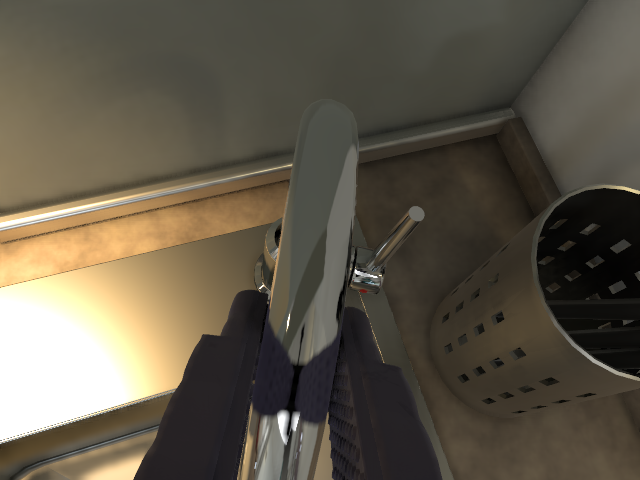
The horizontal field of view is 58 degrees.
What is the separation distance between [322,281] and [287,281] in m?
0.010

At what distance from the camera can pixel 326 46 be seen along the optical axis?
388 millimetres

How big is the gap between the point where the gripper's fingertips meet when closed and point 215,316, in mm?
267

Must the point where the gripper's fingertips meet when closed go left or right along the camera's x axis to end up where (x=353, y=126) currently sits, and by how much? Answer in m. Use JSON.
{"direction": "right", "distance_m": 0.020}

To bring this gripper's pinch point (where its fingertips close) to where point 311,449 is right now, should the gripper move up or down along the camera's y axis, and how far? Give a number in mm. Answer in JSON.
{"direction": "down", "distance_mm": 28}

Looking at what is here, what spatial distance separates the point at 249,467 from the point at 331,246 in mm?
68

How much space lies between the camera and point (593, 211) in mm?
371

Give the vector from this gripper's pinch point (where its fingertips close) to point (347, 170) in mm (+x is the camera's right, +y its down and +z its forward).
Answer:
(17, -55, -17)

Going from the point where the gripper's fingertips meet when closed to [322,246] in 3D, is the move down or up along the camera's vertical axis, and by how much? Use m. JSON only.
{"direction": "up", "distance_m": 0.030}

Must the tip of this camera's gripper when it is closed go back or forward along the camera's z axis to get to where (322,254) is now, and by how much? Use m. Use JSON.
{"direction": "back", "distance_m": 0.036}

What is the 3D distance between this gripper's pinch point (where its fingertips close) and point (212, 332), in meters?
0.264

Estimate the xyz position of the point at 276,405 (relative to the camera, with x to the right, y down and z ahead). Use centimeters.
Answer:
(-1.2, 4.6, 16.2)

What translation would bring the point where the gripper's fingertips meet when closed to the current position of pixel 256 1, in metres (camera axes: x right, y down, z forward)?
(-0.028, -0.168, 0.126)

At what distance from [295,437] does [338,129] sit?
0.337ft

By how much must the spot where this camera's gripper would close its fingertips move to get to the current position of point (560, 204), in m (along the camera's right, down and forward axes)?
(0.151, -0.053, 0.140)

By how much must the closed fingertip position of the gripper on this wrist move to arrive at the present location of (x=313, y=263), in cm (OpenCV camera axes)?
(0.6, -2.5, -3.7)

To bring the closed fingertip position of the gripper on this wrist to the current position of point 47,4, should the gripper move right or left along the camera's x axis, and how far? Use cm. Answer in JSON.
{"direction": "left", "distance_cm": 12.8}

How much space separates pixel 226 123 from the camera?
1.424ft

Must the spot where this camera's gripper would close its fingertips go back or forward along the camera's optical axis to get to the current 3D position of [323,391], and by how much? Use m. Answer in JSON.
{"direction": "back", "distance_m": 0.040}

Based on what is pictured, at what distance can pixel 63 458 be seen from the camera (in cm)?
54.7
